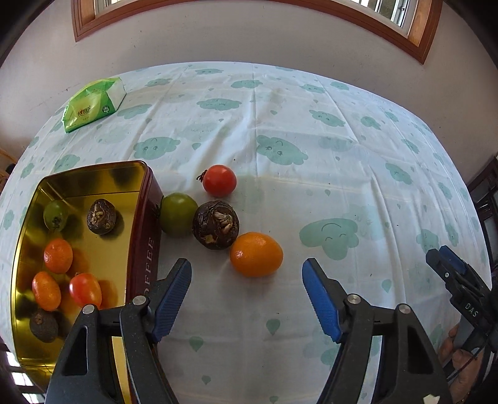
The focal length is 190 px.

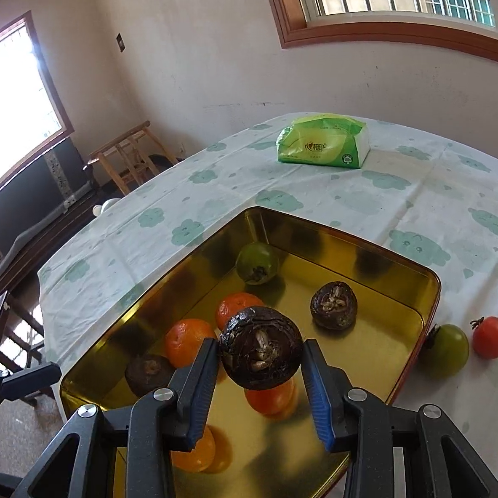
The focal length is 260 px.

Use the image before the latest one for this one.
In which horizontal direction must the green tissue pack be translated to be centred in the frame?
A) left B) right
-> B
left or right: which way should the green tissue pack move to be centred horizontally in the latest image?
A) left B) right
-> A
